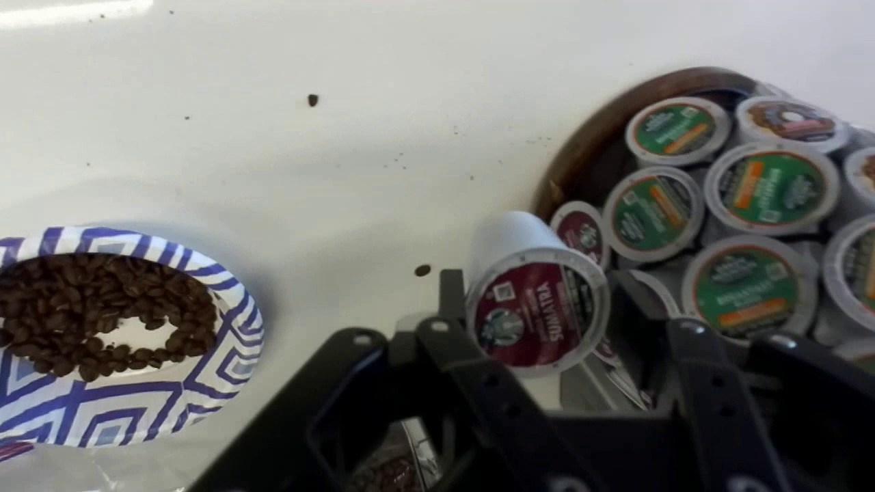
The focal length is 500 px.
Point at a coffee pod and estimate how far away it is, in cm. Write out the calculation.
Position in the image: (539, 292)
Opposite edges: (471, 254), (593, 348)
Apparent size = sqrt((593 - 471)**2 + (348 - 254)**2) = 154 px
Physical size ~ 5.1 cm
Distance = focal length * physical size / apparent size = 500 * 5.1 / 154 = 16.6 cm
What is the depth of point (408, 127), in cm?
27.3
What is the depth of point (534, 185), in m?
0.327
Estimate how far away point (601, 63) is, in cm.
28.8
